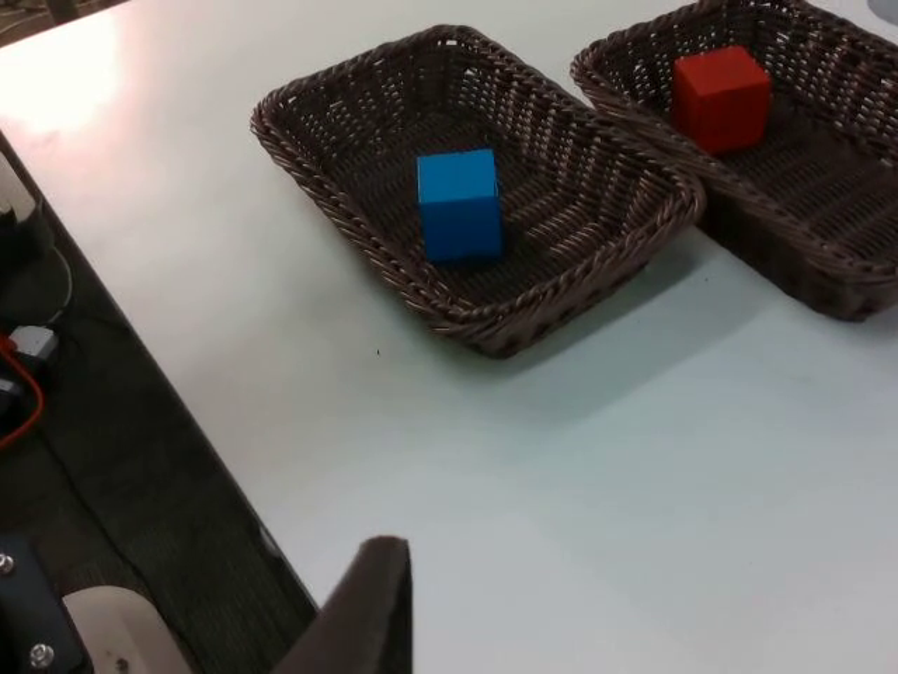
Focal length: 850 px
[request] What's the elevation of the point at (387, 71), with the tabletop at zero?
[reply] 50 mm.
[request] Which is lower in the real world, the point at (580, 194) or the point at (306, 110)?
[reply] The point at (580, 194).
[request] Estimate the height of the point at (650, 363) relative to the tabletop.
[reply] 0 mm.
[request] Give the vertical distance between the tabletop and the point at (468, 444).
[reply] 0 mm.
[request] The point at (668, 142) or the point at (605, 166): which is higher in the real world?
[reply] The point at (668, 142).
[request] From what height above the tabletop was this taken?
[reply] 389 mm.
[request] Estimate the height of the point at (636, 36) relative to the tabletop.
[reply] 68 mm.
